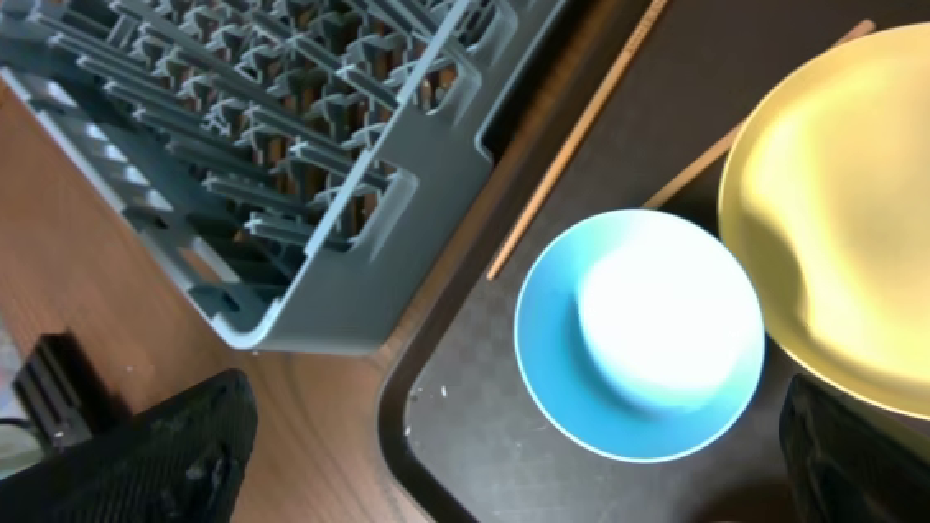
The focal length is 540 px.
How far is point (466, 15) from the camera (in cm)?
28.9
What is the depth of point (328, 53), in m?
0.411
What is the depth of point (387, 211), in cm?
31.3
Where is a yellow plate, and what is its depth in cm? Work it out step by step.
Pixel: (883, 186)
Opposite edges: (880, 33), (880, 405)
Span in the image = 405 - 33 = 372 px
Physical span ~ 17.9 cm
Distance = focal length * physical span / span in the image = 540 * 17.9 / 372 = 26.0 cm
